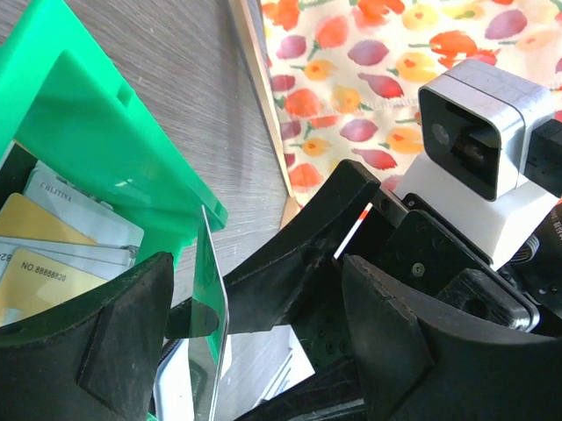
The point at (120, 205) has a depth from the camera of 8 in.
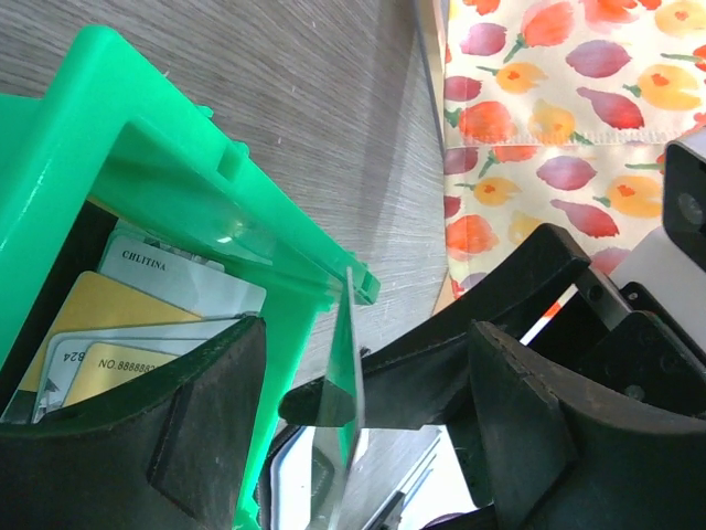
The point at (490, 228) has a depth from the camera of 12 in.
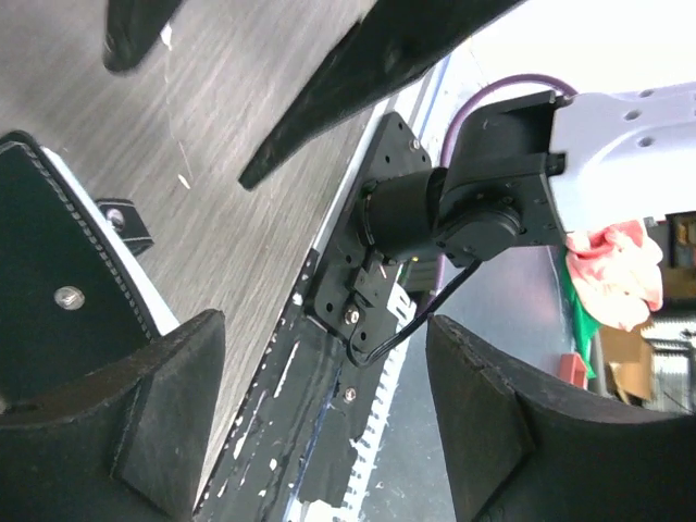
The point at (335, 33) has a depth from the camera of 14 in.
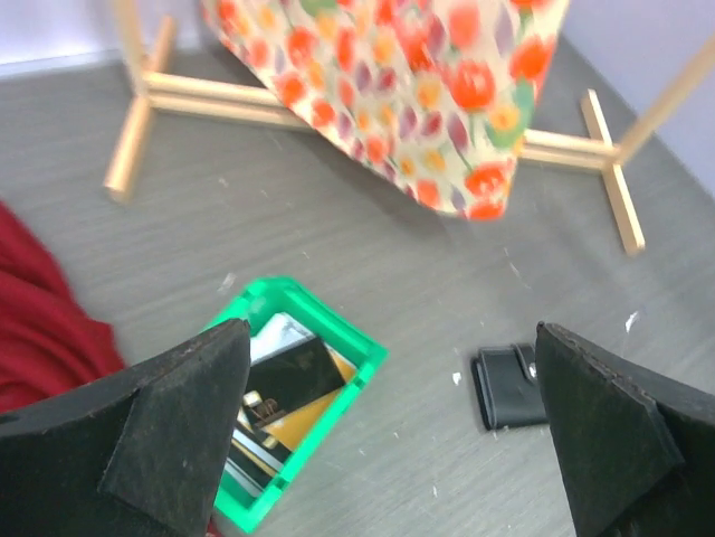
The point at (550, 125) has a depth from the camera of 27 in.
